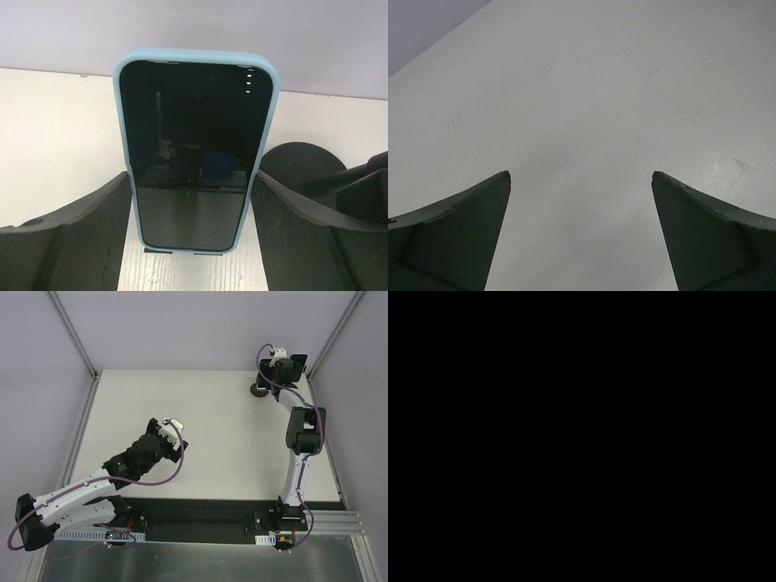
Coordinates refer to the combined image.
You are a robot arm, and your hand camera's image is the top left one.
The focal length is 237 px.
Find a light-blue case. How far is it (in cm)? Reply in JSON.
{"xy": [194, 54], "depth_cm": 9.7}
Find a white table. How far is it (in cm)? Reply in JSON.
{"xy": [54, 121], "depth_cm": 27.7}
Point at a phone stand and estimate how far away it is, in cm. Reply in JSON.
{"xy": [297, 161], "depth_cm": 25.6}
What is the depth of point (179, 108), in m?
0.111
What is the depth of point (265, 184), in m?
0.118
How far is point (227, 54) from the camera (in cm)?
9.9
